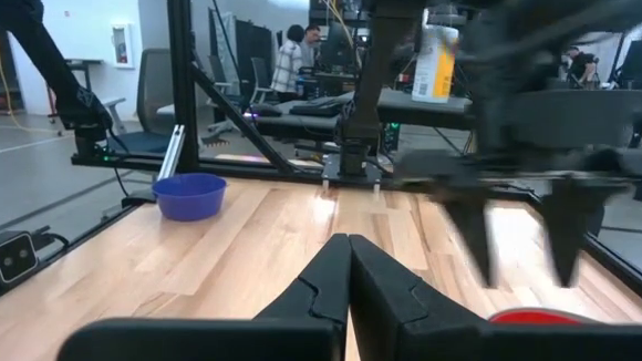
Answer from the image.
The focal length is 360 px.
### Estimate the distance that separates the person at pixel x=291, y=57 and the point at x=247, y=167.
Close to 3.40 metres.

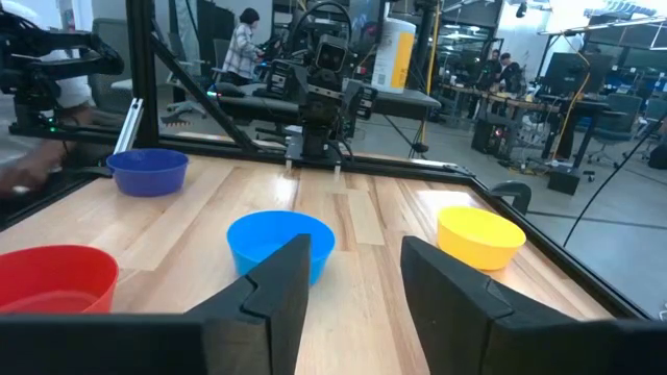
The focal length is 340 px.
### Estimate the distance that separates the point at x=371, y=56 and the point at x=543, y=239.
Close to 0.78 metres.

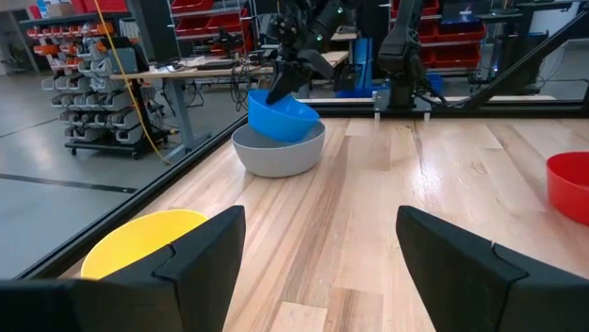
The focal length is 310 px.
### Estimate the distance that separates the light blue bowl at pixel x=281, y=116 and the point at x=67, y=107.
Close to 3.13 metres.

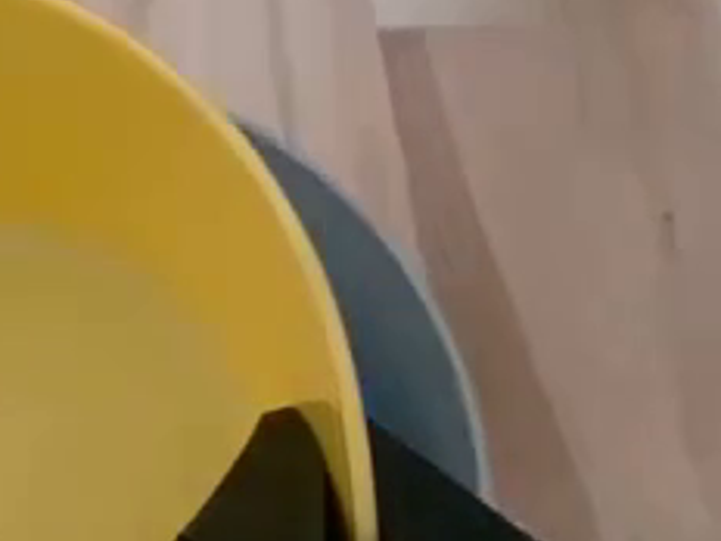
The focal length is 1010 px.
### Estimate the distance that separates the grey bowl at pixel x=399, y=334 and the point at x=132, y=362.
Close to 0.04 metres.

